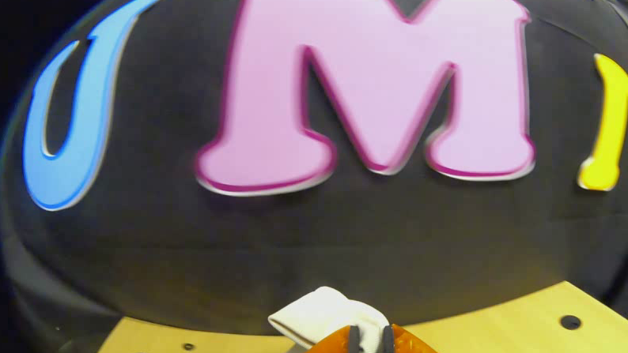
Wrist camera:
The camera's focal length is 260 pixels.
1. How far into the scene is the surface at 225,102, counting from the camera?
0.219 m
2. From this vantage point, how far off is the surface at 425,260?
0.262 m
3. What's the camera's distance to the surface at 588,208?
0.240 m
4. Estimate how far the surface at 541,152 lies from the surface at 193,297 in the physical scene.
0.514 m
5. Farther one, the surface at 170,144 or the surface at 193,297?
The surface at 193,297
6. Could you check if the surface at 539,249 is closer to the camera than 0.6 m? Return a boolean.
True
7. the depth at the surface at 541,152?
0.217 m
